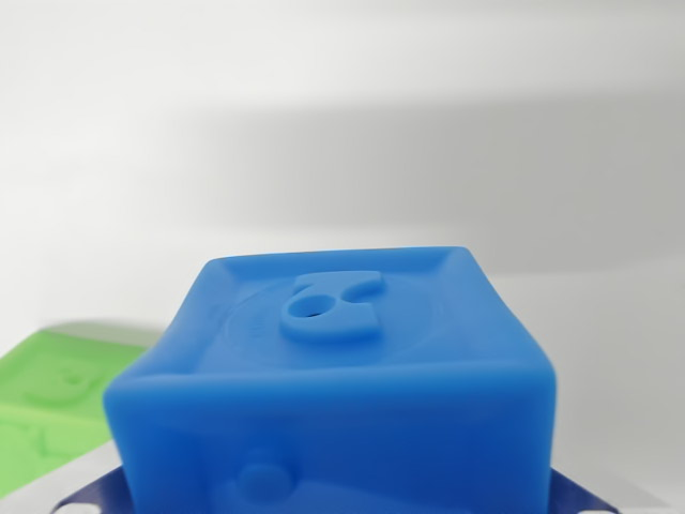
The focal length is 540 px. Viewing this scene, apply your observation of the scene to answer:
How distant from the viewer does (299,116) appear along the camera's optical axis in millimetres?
205

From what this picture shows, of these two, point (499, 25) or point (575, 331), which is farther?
point (575, 331)

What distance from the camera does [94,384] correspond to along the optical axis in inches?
8.03

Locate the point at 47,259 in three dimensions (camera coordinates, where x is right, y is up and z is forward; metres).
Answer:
(-0.121, 0.000, 0.218)

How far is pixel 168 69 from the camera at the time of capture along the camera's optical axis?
20.0 centimetres

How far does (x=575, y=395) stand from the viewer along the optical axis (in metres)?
0.236

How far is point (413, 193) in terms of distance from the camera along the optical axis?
21.2 cm

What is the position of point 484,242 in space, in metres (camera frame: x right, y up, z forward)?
(0.053, 0.006, 0.217)

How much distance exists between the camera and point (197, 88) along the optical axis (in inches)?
7.93

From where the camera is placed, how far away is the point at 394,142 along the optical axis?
0.679 ft

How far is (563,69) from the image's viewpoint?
20.1cm

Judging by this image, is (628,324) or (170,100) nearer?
(170,100)

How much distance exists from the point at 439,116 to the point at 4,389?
0.184 metres

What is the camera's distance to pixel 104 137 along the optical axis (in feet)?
0.675

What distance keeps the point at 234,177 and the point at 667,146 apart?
0.545 feet

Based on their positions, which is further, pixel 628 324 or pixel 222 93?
pixel 628 324

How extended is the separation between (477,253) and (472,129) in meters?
0.049

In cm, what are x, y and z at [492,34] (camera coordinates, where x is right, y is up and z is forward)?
(5.2, 8.1, 19.8)

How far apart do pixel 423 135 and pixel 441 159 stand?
1.1 cm

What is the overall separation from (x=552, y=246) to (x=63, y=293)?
7.83 inches

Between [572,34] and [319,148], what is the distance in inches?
3.96
